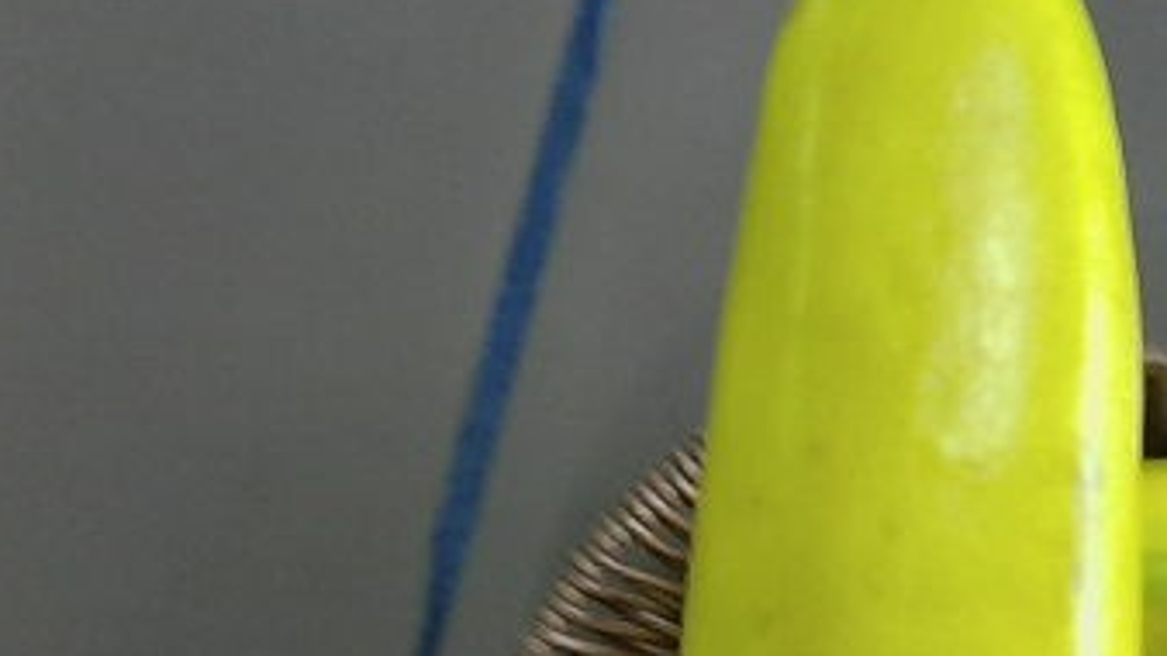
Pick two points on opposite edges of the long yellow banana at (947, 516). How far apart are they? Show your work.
True size ≈ 4.0 cm
Edge pixels: (698, 514), (1133, 519)
Apparent size = √((1133 - 698)² + (519 - 514)²) = 435 px
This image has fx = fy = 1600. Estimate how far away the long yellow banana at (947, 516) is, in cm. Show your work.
Distance = focal length × true size / apparent size = 1600 × 4.0 / 435 = 14.7 cm
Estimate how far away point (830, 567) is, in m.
0.140
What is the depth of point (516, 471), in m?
0.377
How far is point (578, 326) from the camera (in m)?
0.378
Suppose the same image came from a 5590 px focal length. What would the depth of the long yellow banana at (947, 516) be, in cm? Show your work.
Distance = focal length × true size / apparent size = 5590 × 4.0 / 435 = 51.4 cm
